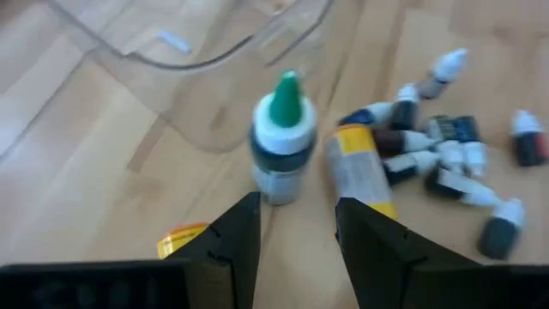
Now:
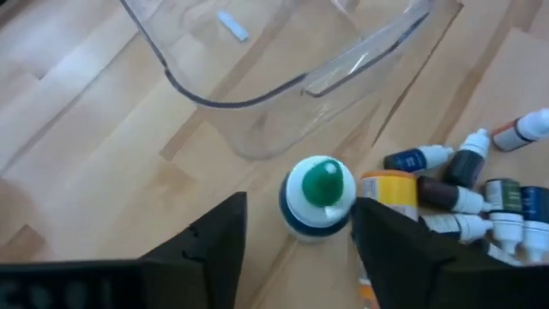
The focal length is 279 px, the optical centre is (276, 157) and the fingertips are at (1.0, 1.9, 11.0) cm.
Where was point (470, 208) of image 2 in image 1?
[418, 145]
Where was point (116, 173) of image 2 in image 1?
[82, 197]
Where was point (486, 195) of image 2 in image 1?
[427, 132]
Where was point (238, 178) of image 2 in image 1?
[209, 173]
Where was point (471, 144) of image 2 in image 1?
[404, 95]
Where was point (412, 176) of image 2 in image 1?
[365, 127]
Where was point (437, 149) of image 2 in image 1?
[380, 105]
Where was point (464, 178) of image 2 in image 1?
[407, 123]
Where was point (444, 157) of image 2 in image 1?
[387, 109]
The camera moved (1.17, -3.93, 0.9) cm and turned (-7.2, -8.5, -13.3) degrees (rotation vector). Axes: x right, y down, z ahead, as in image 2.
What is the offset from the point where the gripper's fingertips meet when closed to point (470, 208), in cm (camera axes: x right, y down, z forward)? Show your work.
Match in image 1: (418, 145)
Lens distortion: small
With the camera's turn undone = (418, 145) rotated by (7.2, 8.5, 13.3) degrees = (479, 149)
Parallax in y = 149 - 208 = -59 px
Pixels from centre = 149 - 157 = -8 px
Depth = (focal length × move down - pixels from centre × move ahead) / parallax = (279 × (-3.93) - (-8) × 0.9) / (-59) = (-1096.47 - (-7.2)) / (-59) = -1089.27 / (-59) = 18.5 cm
Right of the camera = (x - centre x) × depth / focal length = (470 - 276) × 18.5 / 279 = 12.9 cm
Down from the camera = (y - centre y) × depth / focal length = (208 - 157) × 18.5 / 279 = 3.4 cm
From the fingertips = (right, down, depth) - fingertips = (12.9, 3.4, 18.5) - (1.0, 1.9, 11.0) = (11.9, 1.5, 7.5) cm
Between the fingers? no
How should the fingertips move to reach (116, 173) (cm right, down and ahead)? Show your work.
Match in image 1: (82, 197)
Lens distortion: small
With the camera's turn undone = (82, 197) rotated by (7.2, 8.5, 13.3) degrees = (138, 123)
Parallax in y = 123 - 173 = -50 px
Pixels from centre = 123 - 157 = -34 px
Depth = (focal length × move down - pixels from centre × move ahead) / parallax = (279 × (-3.93) - (-34) × 0.9) / (-50) = (-1096.47 - (-30.6)) / (-50) = -1065.87 / (-50) = 21.3 cm
Right of the camera ≈ -12.4 cm
Down from the camera ≈ 1.3 cm
From the fingertips = (right, down, depth) - fingertips = (-12.4, 1.3, 21.3) - (1.0, 1.9, 11.0) = (-13.4, -0.6, 10.3) cm
Between the fingers? no
